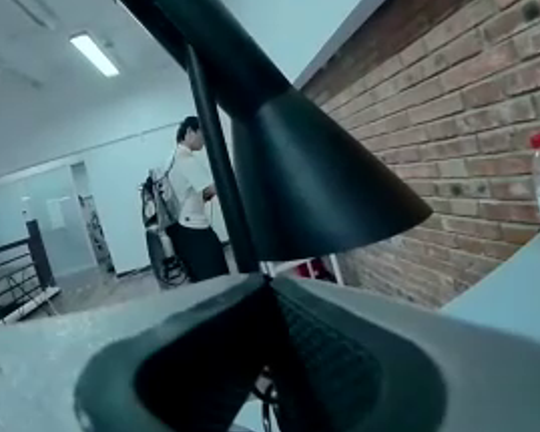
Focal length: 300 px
Question: does pixel x=255, y=27 sit closer to the lens than pixel x=93, y=59 does
Answer: yes

Question: In this picture, how far from the camera is pixel x=460, y=63?
Answer: about 1.9ft

Question: How far from the camera would you say pixel x=77, y=41 is?
Answer: about 7.8ft

Question: Is the camera more than 0.9ft away from pixel x=524, y=203?
Answer: yes

Question: Give the 3D distance separating pixel x=524, y=203 and pixel x=460, y=63.
Answer: about 1.2ft

Question: From the camera, how far is pixel x=245, y=11?
Answer: about 5.2ft

Question: What's the camera depth reading for pixel x=247, y=83?
Answer: about 0.5ft

